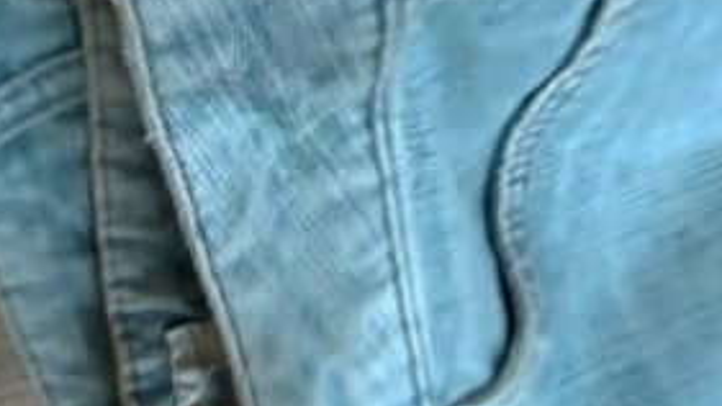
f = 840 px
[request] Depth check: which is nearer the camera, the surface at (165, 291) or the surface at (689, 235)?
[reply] the surface at (165, 291)
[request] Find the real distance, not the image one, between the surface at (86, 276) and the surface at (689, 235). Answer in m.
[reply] 0.187 metres
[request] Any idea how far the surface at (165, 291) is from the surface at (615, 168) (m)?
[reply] 0.138 metres
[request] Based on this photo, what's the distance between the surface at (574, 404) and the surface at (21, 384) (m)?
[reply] 0.166 metres
